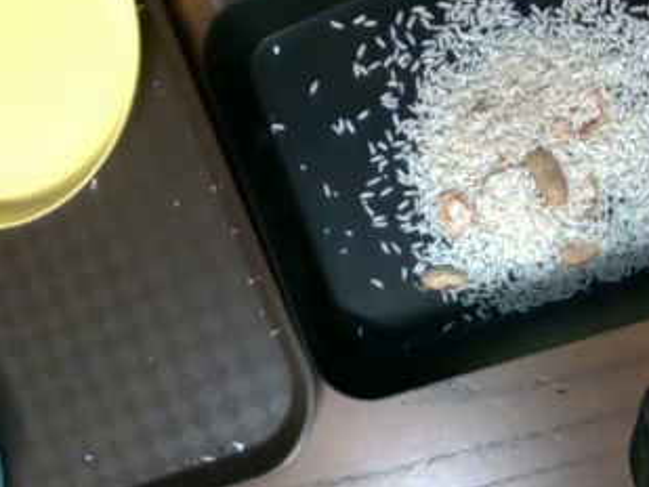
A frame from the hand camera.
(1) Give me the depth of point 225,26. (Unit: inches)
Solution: 12.7 in
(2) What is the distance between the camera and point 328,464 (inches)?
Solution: 13.8 in
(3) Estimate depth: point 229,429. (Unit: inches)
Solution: 14.1 in
